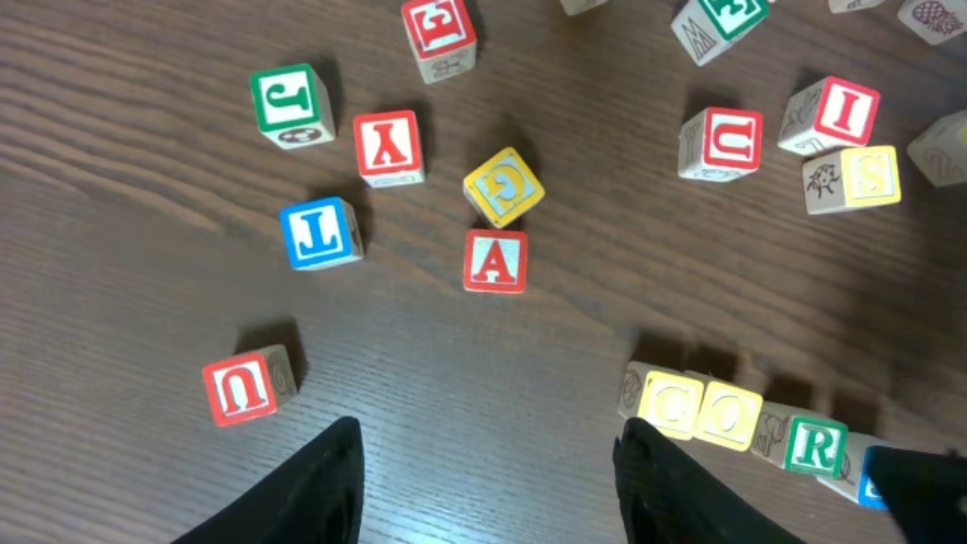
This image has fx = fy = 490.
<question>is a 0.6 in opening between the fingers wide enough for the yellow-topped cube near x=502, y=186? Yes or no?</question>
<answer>no</answer>
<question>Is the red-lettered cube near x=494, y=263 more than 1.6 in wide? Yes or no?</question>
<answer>no</answer>
